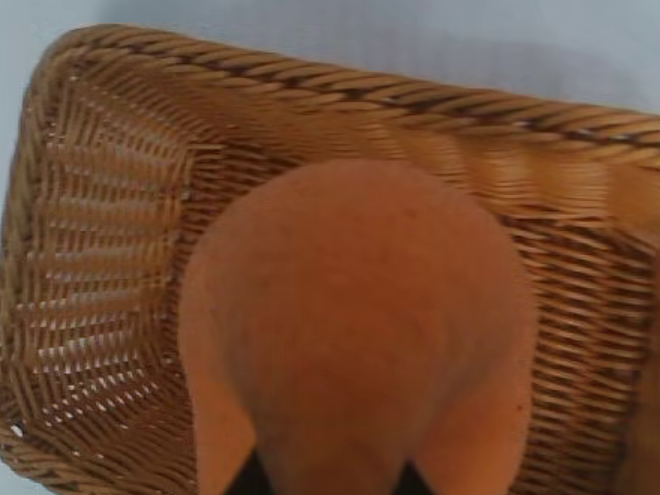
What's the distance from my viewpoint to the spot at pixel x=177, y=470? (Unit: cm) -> Roughly 32.4 centimetres from the viewpoint.
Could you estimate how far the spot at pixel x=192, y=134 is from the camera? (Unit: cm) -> It's roughly 36.7 centimetres from the lens.
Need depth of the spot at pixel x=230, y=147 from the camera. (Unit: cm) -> It's 36.8 centimetres away.
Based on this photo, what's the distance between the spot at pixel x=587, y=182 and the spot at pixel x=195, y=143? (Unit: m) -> Estimated: 0.191 metres.
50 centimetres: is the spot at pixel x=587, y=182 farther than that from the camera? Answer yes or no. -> no
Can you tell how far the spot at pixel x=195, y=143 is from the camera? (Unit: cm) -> The depth is 37.0 centimetres.
